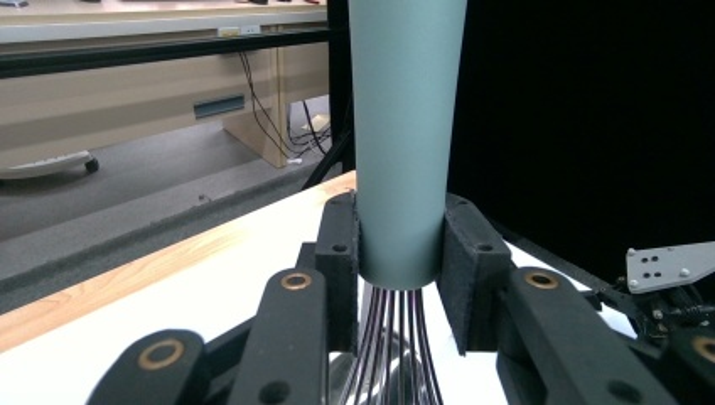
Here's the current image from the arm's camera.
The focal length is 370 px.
Query: Find the whisk and give the pixel. Return JSON.
Result: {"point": [402, 142]}
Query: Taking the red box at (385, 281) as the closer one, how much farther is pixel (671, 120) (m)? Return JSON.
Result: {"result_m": null}
Query: What is the depth value of pixel (270, 34) (m)? Return JSON.
Result: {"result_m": 1.105}
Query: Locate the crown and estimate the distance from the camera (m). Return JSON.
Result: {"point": null, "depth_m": null}
Query: Please compare pixel (137, 272) and pixel (648, 97) and say which is nearer to the camera. Return JSON.
Result: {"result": "pixel (137, 272)"}
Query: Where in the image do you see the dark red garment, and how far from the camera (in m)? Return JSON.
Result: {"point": null, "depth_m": null}
